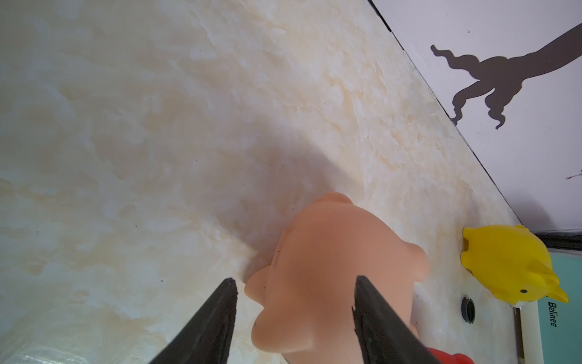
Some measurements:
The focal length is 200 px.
> In this wrist-cam shot, is the yellow piggy bank right of the fingers? Reply YES or NO.
YES
> What advance is still needed to bring the fingertips level with the yellow piggy bank?
16.8 centimetres
